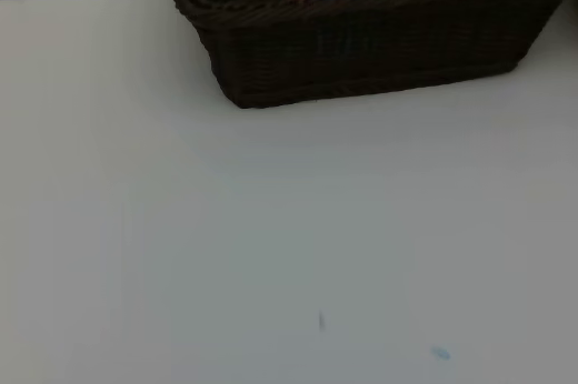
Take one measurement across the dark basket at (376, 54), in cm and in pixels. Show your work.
Physical size: about 22.9 cm
Edges: (205, 48), (529, 48)
Size in pixels = 529 - 205 = 324 px
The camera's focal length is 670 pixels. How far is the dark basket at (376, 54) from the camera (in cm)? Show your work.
Depth = focal length * physical size / size in pixels = 670 * 22.9 / 324 = 47.4 cm
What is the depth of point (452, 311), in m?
0.382
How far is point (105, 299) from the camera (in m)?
0.402
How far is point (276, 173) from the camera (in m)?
0.459
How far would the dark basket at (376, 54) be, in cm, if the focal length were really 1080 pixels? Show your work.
Depth = focal length * physical size / size in pixels = 1080 * 22.9 / 324 = 76.3 cm
